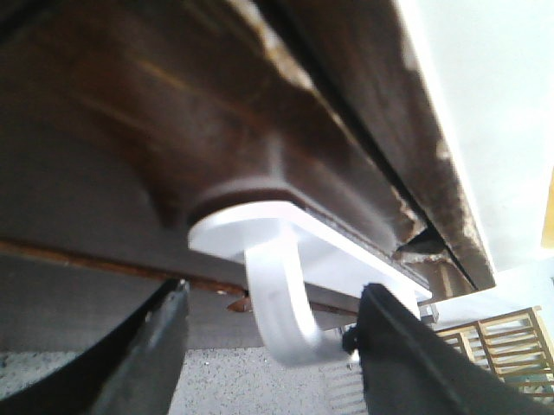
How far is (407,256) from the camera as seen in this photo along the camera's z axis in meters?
0.186

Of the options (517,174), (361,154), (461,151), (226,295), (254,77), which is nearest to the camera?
(254,77)

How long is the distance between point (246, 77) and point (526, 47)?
5.7 cm

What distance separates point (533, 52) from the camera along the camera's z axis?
0.278 feet

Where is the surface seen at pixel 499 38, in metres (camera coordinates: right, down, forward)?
(0.041, -0.028, 0.079)

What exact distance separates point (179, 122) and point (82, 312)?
0.116 m

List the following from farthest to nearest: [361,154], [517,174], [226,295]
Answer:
1. [226,295]
2. [517,174]
3. [361,154]

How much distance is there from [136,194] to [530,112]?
95 mm

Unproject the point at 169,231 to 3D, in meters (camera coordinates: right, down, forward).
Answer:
(-0.028, 0.010, 0.109)

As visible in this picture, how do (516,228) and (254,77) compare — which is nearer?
(254,77)

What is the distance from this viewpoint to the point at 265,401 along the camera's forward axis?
0.396m

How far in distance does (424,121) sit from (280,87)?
3.4cm

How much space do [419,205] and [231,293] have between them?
0.088 meters

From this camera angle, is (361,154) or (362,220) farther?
(362,220)

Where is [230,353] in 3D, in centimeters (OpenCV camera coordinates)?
(-4.0, 14.1, 37.0)

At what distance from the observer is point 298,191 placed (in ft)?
0.335

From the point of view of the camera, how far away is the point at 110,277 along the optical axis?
0.422ft

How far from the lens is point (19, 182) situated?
0.078 meters

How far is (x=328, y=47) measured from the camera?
0.062 metres

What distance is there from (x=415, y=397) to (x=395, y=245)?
0.088 meters

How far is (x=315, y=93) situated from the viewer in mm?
70

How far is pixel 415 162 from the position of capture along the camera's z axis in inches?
3.96
